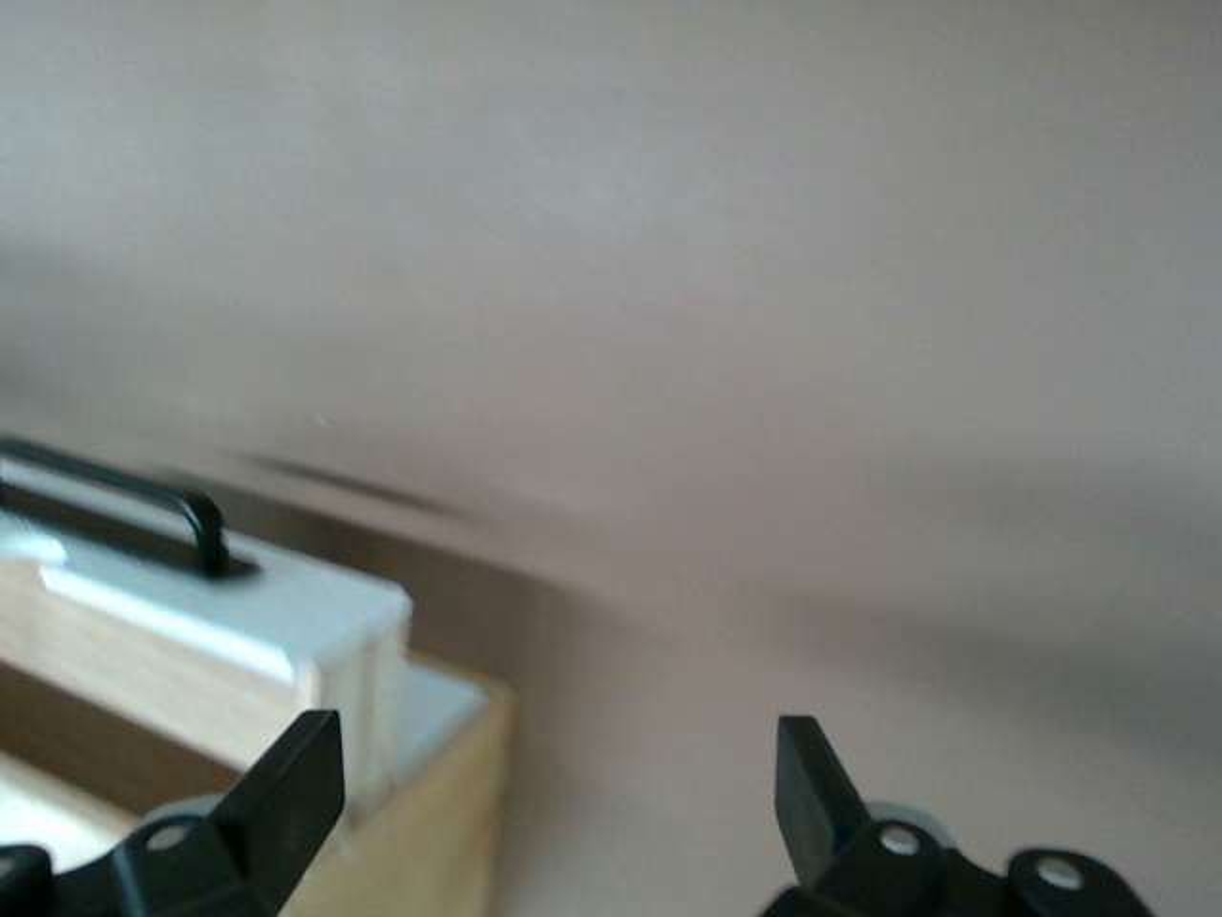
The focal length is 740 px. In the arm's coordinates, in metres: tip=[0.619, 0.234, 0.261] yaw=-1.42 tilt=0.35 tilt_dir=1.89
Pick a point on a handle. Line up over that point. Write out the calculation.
Handle: pixel (193, 505)
Going straight down, the gripper lands at: (752, 492)
Error right in the image ≈ -0.224 m
Error up in the image ≈ 0.015 m
Image right, in the arm's axes = (cos(yaw), sin(yaw)) = (cos(-1.42), sin(-1.42)) = (0.150, -0.989)
Image up, in the arm's axes = (-sin(yaw), cos(yaw)) = (0.989, 0.150)
Move = error right · image right + error up · image up = -0.224 · (0.150, -0.989) + 0.015 · (0.989, 0.150) = (-0.019, 0.224) m
Goal = tip + move = (0.619, 0.234) + (-0.019, 0.224) = (0.600, 0.458) m
Distance to move = √((-0.019)² + 0.224²) = 0.225 m
Already lined up (within 0.02 m)? 0.225 ≥ 0.02, so no
